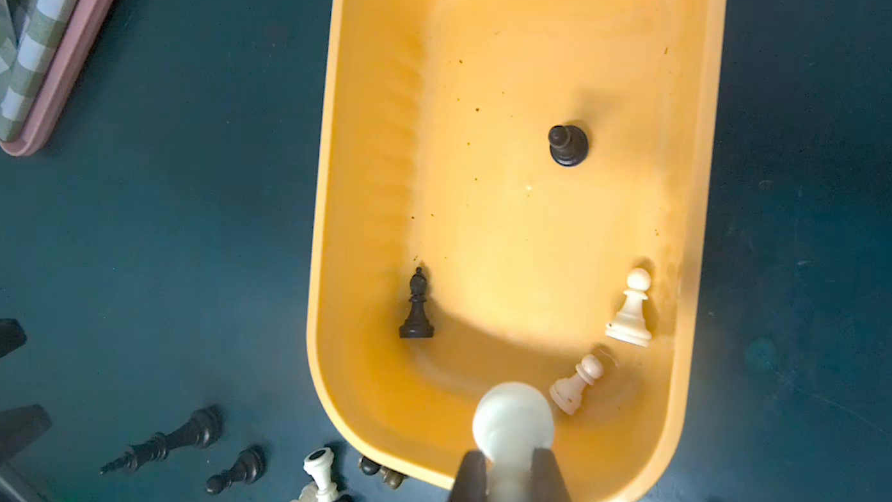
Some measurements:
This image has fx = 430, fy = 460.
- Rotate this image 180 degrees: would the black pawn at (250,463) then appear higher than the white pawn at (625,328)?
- Yes
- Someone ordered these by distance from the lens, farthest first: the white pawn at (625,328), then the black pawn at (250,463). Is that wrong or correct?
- Wrong
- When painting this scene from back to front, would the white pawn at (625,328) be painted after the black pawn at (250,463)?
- Yes
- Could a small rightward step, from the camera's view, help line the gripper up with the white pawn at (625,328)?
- Yes
